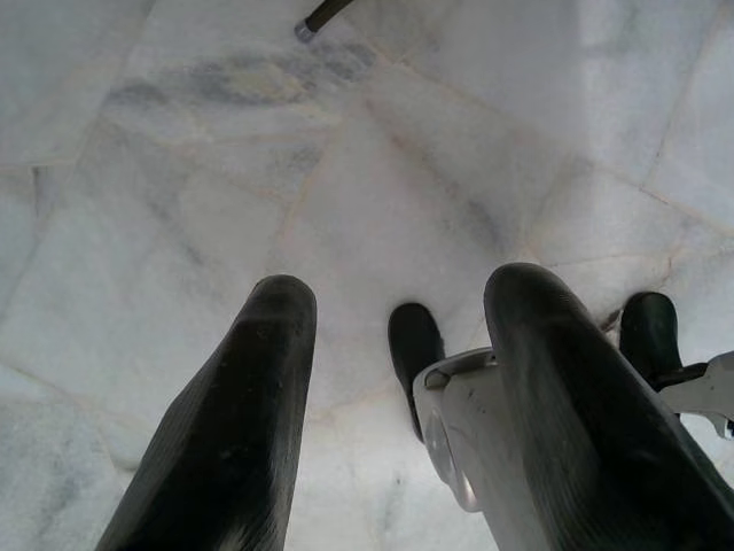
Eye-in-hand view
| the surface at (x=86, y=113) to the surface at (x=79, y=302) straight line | 27.4cm. |
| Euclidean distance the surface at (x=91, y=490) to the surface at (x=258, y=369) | 77.9cm. |
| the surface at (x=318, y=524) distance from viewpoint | 65.4cm. |
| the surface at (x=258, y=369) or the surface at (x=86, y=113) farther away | The surface at (x=86, y=113). |
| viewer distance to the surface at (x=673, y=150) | 64.4cm. |
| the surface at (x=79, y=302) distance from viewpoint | 67.0cm. |
